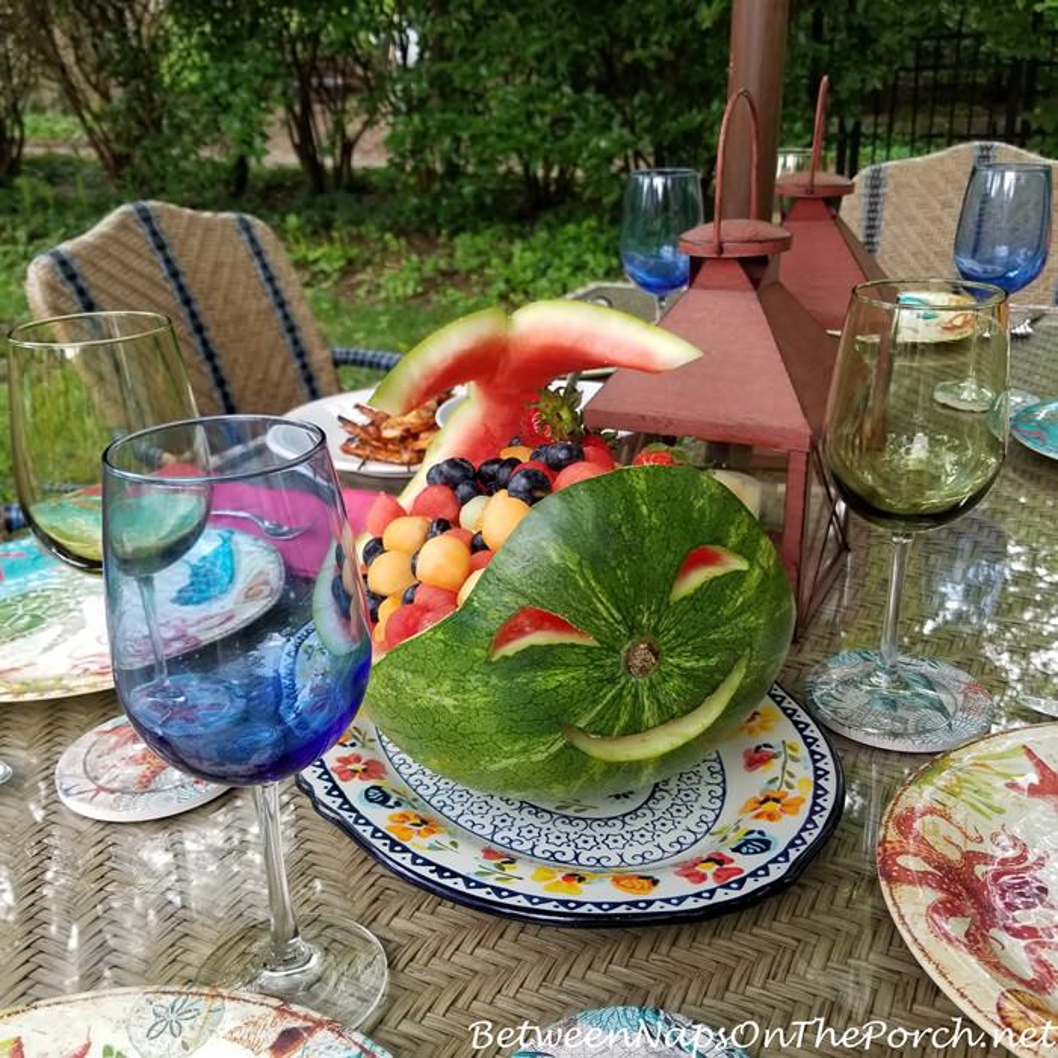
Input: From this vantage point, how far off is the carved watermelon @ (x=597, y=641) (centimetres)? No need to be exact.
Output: 78 cm.
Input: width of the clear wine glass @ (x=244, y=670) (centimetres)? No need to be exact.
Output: 11 cm.
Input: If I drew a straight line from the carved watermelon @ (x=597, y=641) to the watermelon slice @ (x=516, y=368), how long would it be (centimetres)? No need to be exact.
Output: 25 cm.
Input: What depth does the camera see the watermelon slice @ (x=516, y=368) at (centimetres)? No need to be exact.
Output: 97 cm.
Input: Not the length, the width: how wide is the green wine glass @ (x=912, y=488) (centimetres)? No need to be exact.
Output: 8 cm.
